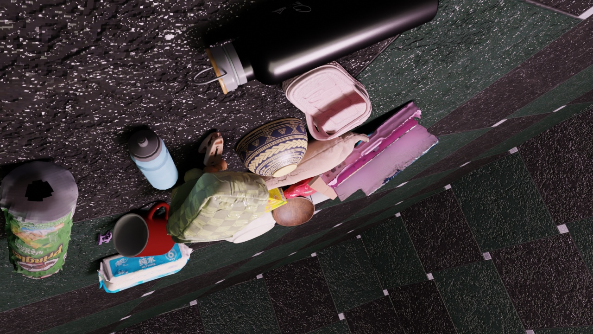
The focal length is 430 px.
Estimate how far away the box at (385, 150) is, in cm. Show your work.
Edge pixels: (326, 184), (420, 110)
True size ≈ 23.8 cm
Size in pixels = √((420 − 326)² + (184 − 110)²) = 120 px
Depth = focal length × true size ÷ size in pixels = 430 × 23.8 ÷ 120 = 85.3 cm
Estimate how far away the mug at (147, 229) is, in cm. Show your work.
Edge pixels: (113, 242), (174, 242)
True size ≈ 10.7 cm
Size in pixels = 174 − 113 = 61 px
Depth = focal length × true size ÷ size in pixels = 430 × 10.7 ÷ 61 = 75.4 cm
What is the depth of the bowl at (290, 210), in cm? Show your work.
Edge pixels: (272, 216), (314, 207)
True size ≈ 10.4 cm
Size in pixels = √((314 − 272)² + (216 − 207)²) = 43 px
Depth = focal length × true size ÷ size in pixels = 430 × 10.4 ÷ 43 = 104.0 cm
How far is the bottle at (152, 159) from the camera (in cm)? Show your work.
Edge pixels: (134, 132), (173, 186)
True size ≈ 8.1 cm
Size in pixels = √((173 − 134)² + (186 − 132)²) = 67 px
Depth = focal length × true size ÷ size in pixels = 430 × 8.1 ÷ 67 = 52.0 cm
